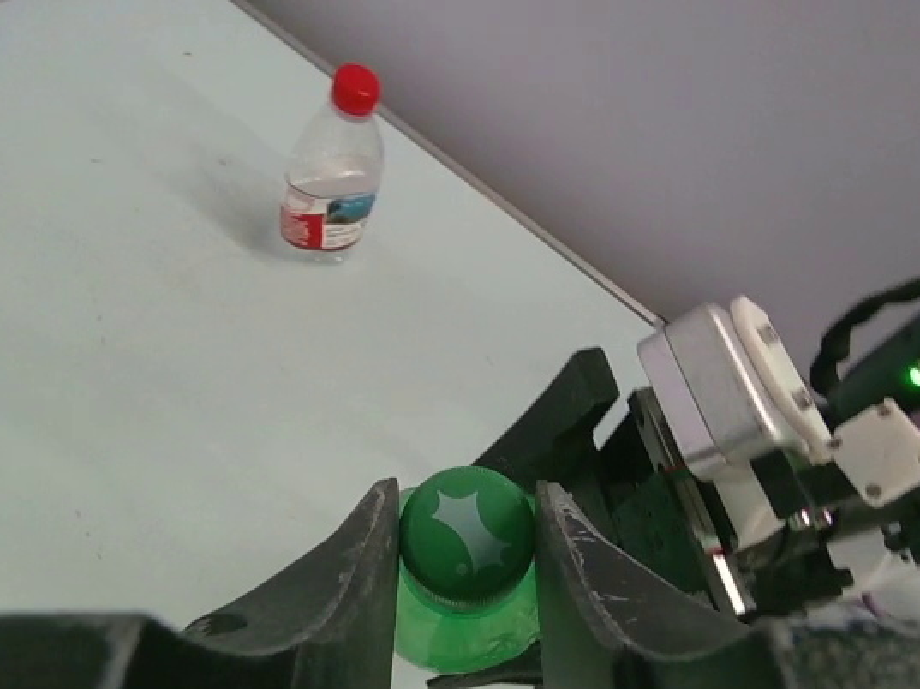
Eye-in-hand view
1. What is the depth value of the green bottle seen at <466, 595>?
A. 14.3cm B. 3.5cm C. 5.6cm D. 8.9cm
A. 14.3cm
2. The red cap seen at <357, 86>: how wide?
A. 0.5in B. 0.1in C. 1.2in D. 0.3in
C. 1.2in
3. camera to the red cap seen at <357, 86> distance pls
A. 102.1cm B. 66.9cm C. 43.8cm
C. 43.8cm
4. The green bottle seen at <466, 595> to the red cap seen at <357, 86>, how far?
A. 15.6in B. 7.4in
A. 15.6in
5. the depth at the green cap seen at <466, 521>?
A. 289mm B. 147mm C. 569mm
B. 147mm
